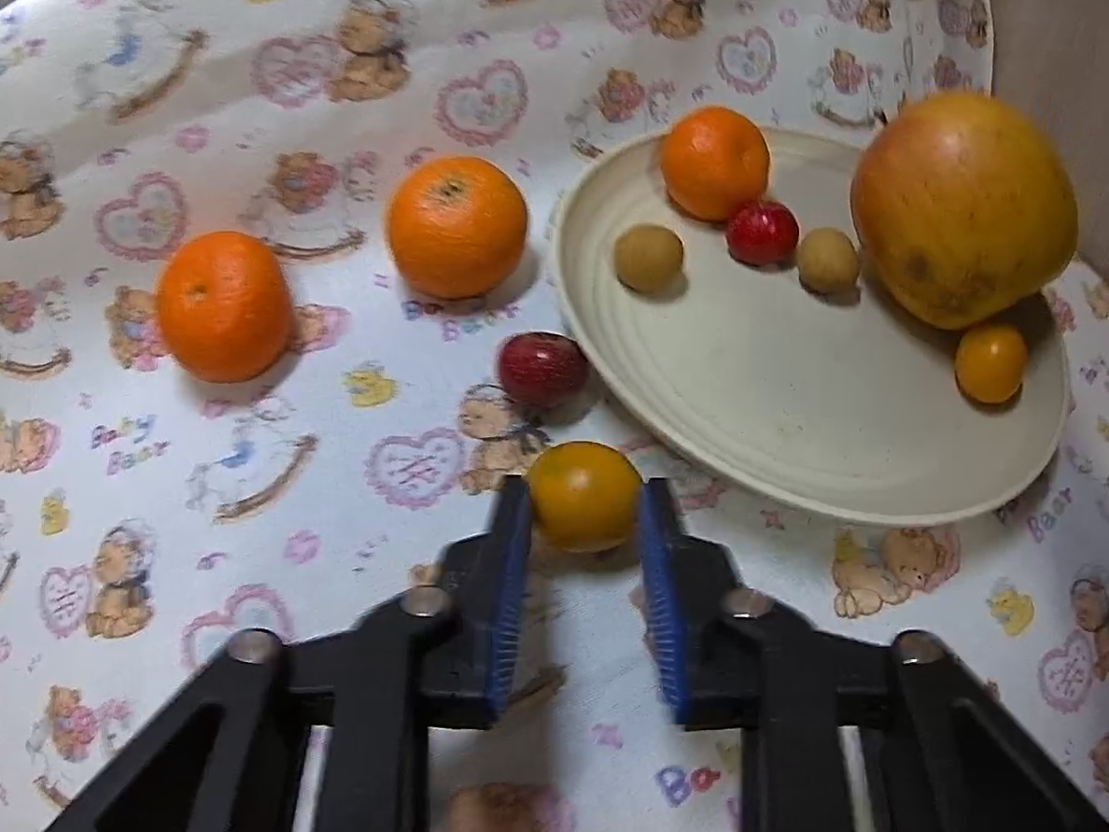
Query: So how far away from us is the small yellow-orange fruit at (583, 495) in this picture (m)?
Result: 0.111m
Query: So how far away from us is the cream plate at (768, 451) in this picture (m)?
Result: 0.158m
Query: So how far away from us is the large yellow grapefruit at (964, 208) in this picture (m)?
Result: 0.140m
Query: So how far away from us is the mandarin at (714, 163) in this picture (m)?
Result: 0.203m
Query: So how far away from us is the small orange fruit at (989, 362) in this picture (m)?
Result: 0.153m
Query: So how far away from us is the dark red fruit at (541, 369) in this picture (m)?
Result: 0.157m
